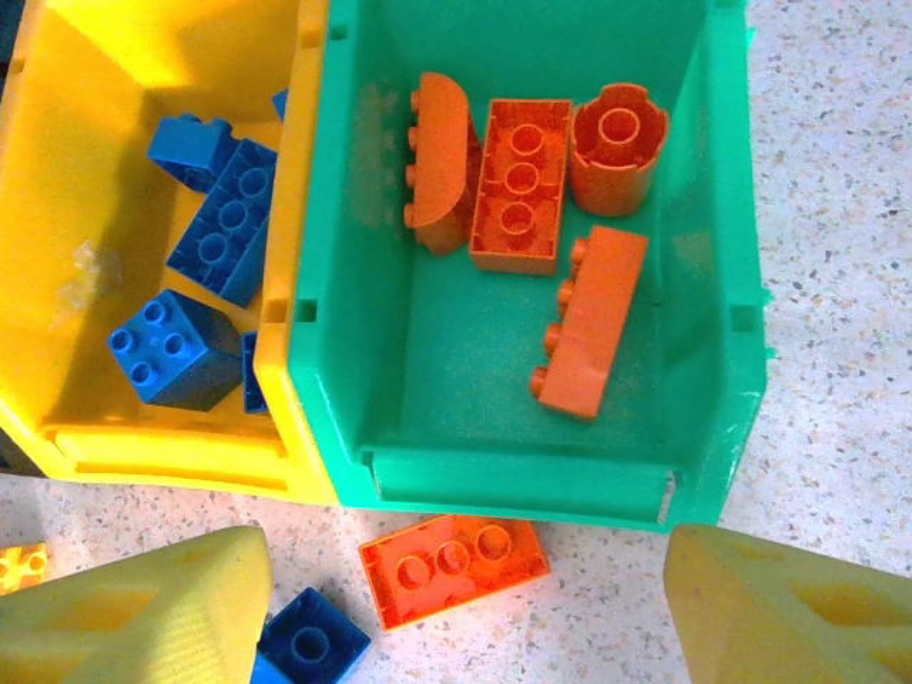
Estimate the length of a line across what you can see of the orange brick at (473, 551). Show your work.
Physical size ≈ 6.3 cm
Edges: (372, 588), (534, 530)
Size in the image = √((534 − 372)² + (588 − 530)²) = 172 px
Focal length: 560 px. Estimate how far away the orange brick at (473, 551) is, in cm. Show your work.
Distance = focal length × physical size / size in the image = 560 × 6.3 / 172 = 20.5 cm
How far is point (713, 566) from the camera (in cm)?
7.8
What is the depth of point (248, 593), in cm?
8.5
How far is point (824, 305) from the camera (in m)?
0.201
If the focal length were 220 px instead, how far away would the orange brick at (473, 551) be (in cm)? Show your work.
Distance = focal length × physical size / size in the image = 220 × 6.3 / 172 = 8.1 cm
